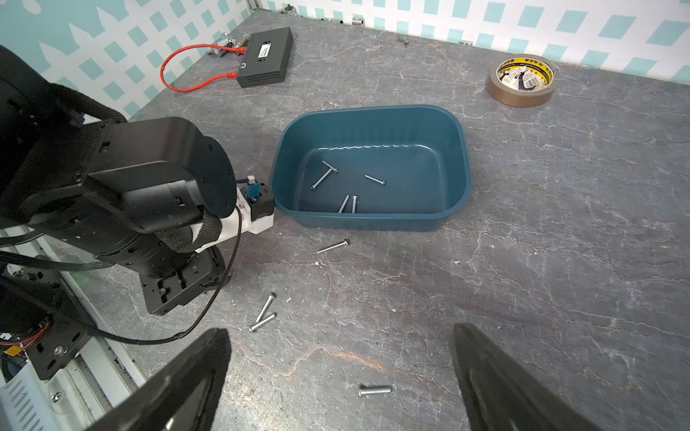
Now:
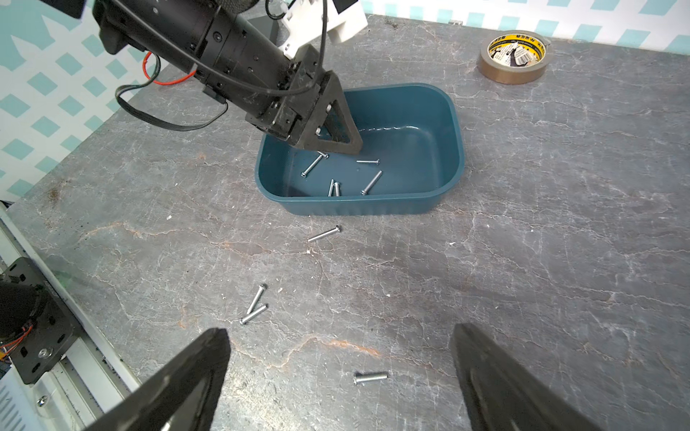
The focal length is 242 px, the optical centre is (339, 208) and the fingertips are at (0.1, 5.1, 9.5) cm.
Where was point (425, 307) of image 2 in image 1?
[429, 323]
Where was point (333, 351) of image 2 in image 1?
[339, 362]
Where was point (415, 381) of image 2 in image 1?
[418, 396]
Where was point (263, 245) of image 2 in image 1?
[273, 255]
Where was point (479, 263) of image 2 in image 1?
[483, 283]
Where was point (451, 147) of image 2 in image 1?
[458, 169]
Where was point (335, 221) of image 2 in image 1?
[344, 235]
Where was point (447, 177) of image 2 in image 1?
[454, 199]
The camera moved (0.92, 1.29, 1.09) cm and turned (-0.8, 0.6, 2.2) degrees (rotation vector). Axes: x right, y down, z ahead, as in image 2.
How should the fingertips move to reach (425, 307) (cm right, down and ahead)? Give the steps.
Same point in image 1: (429, 323)
Lens distortion: small
Corrected for the turn = (429, 323) rotated by (0.8, -0.6, -2.2) degrees = (430, 315)
Parallax in y = 315 - 307 = 8 px, too small to triangulate
Depth ≈ 26.4 cm
Right of the camera ≈ 9.4 cm
Down from the camera ≈ 10.1 cm
Offset = (right, down, depth) - fingertips = (9.4, 10.1, 26.4) - (0.1, 5.1, 9.5) = (9.3, 5.0, 16.9) cm
Is that point where the fingertips would close? no
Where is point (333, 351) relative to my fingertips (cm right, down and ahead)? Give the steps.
Same point in image 1: (339, 362)
Lens distortion: small
Corrected for the turn = (339, 362) rotated by (0.8, -0.6, -2.2) degrees = (342, 357)
Parallax in x = 342 - 333 = 9 px, too small to triangulate
Depth ≈ 26.0 cm
Right of the camera ≈ -0.7 cm
Down from the camera ≈ 14.3 cm
Offset = (right, down, depth) - fingertips = (-0.7, 14.3, 26.0) - (0.1, 5.1, 9.5) = (-0.8, 9.2, 16.5) cm
Is that point where the fingertips would close? no
